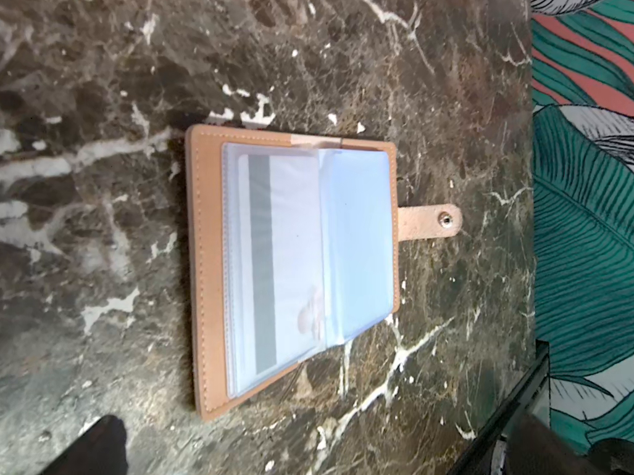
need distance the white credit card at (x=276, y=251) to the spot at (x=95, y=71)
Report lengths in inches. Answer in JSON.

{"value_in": 3.7}

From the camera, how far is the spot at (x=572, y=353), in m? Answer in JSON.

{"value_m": 0.676}

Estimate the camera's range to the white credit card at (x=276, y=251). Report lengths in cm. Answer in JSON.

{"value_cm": 18.5}

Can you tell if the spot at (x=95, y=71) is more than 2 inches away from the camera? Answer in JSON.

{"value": true}

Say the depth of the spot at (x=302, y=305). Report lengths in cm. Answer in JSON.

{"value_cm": 20.0}

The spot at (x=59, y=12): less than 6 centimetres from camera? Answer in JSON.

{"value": false}

